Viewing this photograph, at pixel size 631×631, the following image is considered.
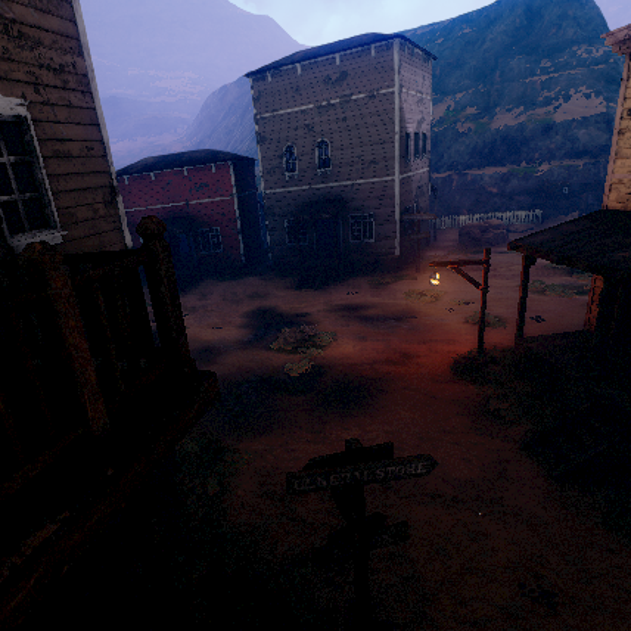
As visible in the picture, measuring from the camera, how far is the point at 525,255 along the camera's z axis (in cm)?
1367

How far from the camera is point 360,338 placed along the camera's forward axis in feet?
59.6

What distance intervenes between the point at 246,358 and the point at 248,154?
202 feet

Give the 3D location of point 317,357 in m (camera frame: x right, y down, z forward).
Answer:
(0.00, 1.52, 16.60)

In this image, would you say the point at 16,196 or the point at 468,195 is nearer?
the point at 16,196

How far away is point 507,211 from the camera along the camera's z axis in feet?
126

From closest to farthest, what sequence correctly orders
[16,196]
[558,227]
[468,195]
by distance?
1. [16,196]
2. [558,227]
3. [468,195]

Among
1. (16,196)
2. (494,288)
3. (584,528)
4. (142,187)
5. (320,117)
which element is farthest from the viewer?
(142,187)

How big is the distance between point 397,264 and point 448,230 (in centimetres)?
1346

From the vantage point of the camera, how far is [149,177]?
96.8 ft

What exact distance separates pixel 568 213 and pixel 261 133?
23996mm

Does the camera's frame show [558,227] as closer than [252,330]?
Yes

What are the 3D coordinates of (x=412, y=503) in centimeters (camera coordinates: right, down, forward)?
(183, 365, 905)

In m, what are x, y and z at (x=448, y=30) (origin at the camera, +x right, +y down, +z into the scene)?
(16.10, -35.41, 67.06)

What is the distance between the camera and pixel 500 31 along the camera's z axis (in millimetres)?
60558

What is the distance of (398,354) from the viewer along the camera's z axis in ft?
53.6

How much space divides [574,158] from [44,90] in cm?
4387

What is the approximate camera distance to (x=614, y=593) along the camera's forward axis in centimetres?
698

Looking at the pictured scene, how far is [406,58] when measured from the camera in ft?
85.8

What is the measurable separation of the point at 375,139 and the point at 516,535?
864 inches

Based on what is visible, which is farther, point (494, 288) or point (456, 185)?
point (456, 185)

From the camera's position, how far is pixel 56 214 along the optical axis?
6127 mm

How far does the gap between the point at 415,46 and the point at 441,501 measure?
24932 millimetres
